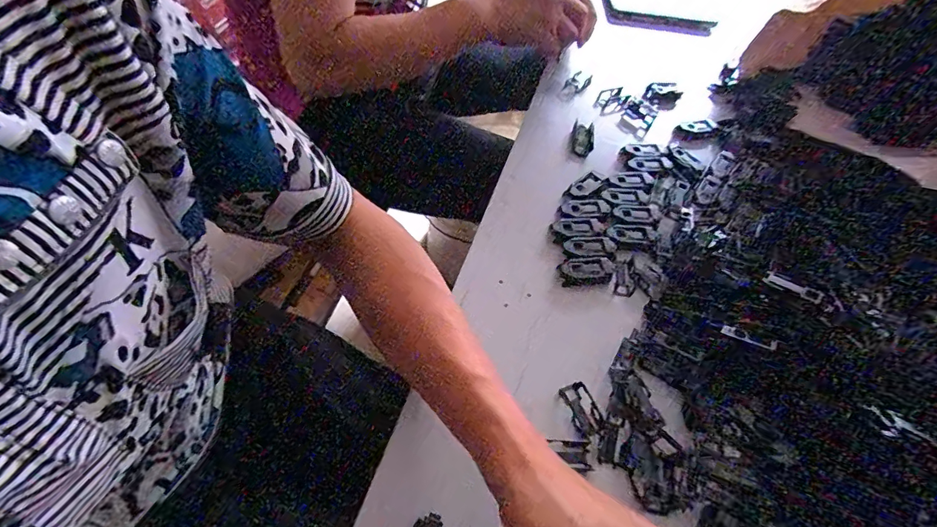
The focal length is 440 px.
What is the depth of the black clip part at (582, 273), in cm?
39.5
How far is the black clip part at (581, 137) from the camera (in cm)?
50.6
